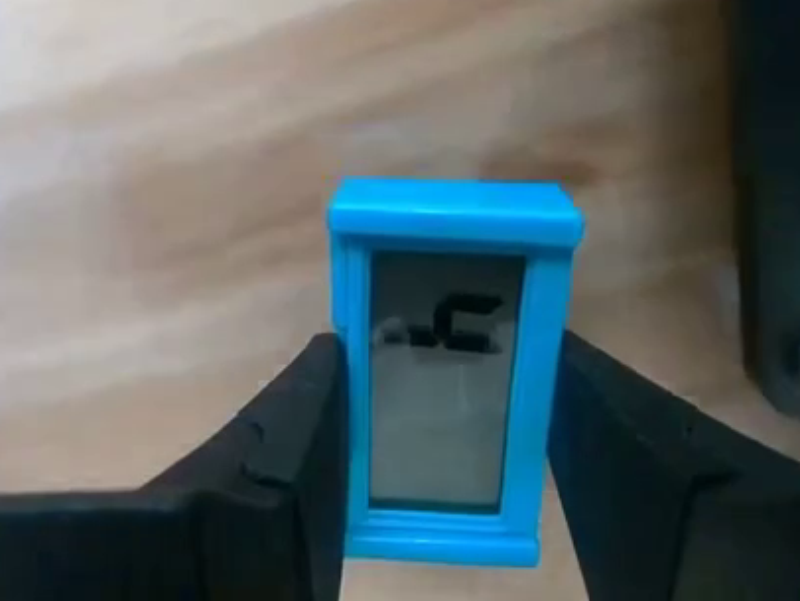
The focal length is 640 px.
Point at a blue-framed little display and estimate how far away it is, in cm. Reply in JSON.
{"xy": [452, 247], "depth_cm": 9.2}
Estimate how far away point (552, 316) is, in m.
0.094
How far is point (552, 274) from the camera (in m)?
0.093
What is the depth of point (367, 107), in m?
0.099
